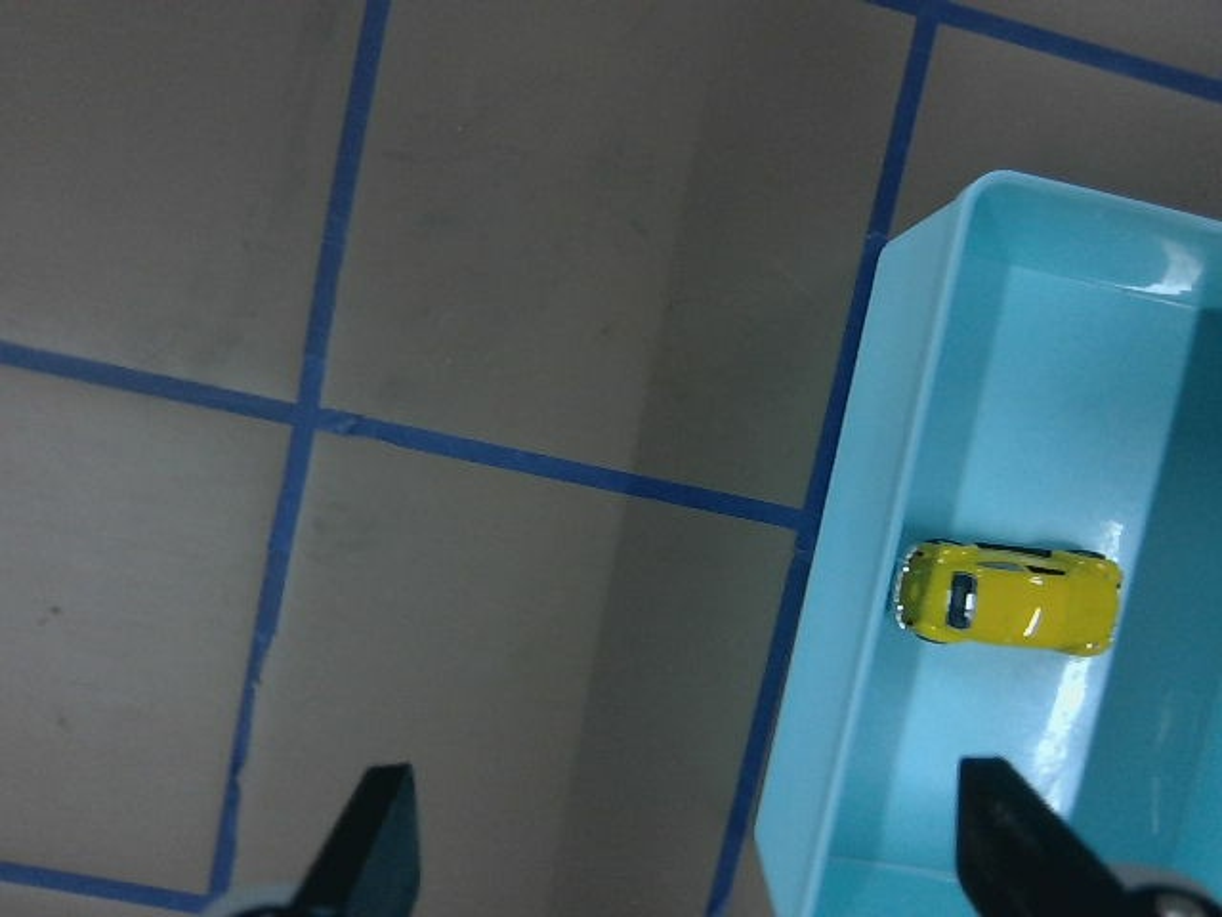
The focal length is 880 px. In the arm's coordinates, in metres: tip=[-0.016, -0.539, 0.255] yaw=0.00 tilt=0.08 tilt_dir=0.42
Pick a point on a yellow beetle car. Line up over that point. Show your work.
Yellow beetle car: at (986, 593)
Going straight down, the gripper lands at: (603, 548)
Offset right in the image ≈ 0.169 m
Offset up in the image ≈ -0.018 m
Image right, in the arm's axes = (cos(yaw), sin(yaw)) = (cos(0.00), sin(0.00)) = (1.000, 0.000)
Image up, in the arm's axes = (-sin(yaw), cos(yaw)) = (0.000, 1.000)
Move = offset right × image right + offset up × image up = 0.169 × (1.000, 0.000) + (-0.018) × (0.000, 1.000) = (0.169, -0.018) m
Goal = tip + move = (-0.016, -0.539) + (0.169, -0.018) = (0.153, -0.557) m
Length of the move = √(0.169² + (-0.018)²) = 0.170 m
Lined up before moving (within 0.02 m)? 0.170 ≥ 0.02, so no
